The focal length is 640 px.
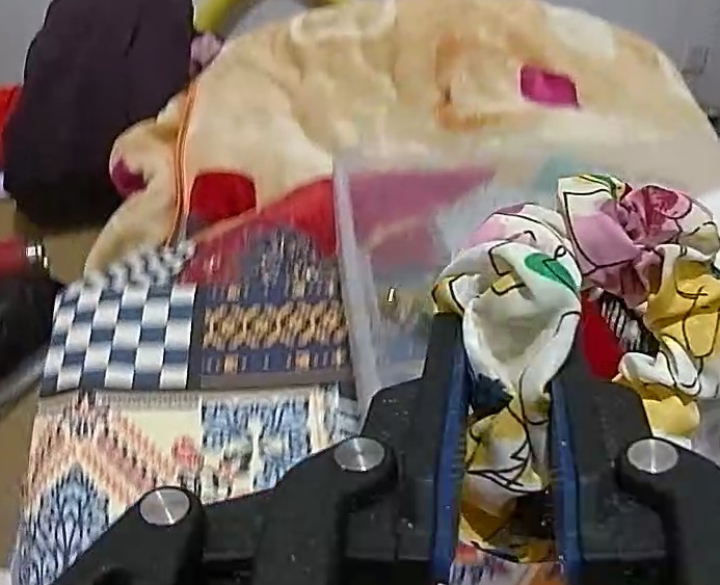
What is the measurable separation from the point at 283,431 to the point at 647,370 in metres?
0.201

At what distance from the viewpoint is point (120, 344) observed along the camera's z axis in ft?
1.073

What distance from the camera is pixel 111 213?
2.657 ft

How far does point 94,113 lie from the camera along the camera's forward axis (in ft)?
2.462

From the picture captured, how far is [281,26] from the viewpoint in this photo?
85.5cm

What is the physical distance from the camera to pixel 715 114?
1.464m

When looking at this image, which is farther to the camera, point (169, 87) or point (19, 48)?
point (19, 48)

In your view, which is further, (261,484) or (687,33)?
(687,33)

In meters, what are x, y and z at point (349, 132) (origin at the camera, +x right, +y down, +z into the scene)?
(-0.015, -0.189, 0.750)

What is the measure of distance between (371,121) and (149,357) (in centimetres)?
51.8

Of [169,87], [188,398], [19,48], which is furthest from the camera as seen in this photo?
[19,48]

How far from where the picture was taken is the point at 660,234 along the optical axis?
124mm

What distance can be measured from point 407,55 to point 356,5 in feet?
0.425

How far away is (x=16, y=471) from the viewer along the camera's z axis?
1.812 feet

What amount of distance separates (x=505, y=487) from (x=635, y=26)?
188.3 centimetres

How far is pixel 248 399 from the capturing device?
0.994 feet

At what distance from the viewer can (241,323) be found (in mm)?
339

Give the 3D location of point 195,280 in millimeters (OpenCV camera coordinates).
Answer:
(-118, -6, 449)

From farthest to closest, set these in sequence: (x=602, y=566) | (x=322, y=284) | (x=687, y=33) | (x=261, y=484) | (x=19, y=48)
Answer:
(x=687, y=33) → (x=19, y=48) → (x=322, y=284) → (x=261, y=484) → (x=602, y=566)

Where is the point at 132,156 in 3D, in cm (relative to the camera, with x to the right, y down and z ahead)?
(-26.7, -14.3, 69.4)

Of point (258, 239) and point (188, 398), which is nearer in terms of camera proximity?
point (188, 398)

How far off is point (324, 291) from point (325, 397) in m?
0.073

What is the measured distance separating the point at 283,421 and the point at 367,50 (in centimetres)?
63.2
